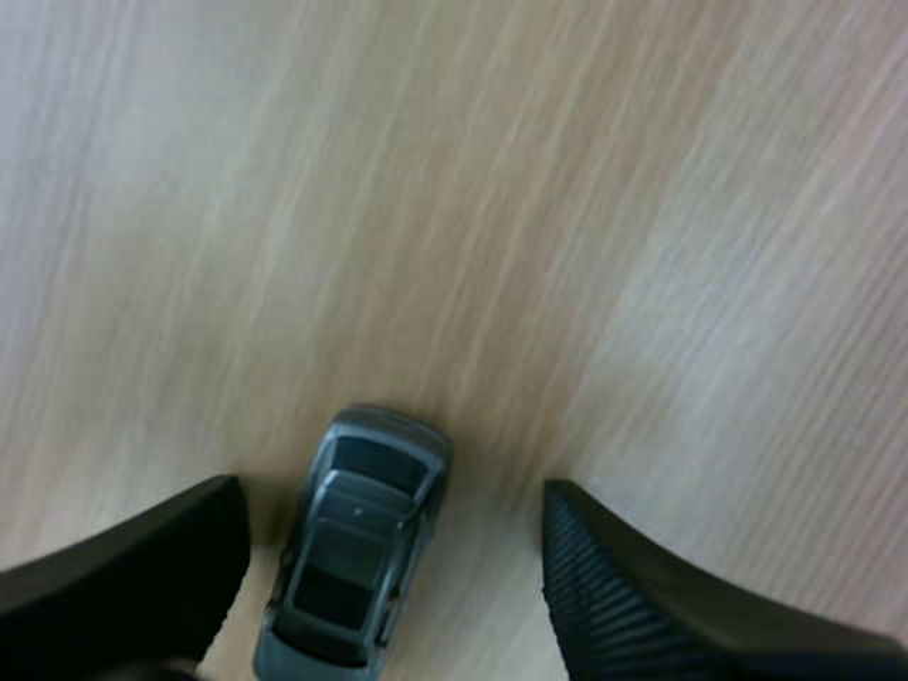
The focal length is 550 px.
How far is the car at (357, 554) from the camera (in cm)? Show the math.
Actual span ≈ 2.4 cm
Opposite edges: (291, 535), (414, 570)
Span in the image = √((414 - 291)² + (570 - 535)²) = 128 px
Distance = focal length × actual span / span in the image = 550 × 2.4 / 128 = 10.3 cm
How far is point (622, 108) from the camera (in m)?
0.089
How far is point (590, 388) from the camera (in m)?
0.100
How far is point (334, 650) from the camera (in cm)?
10.3
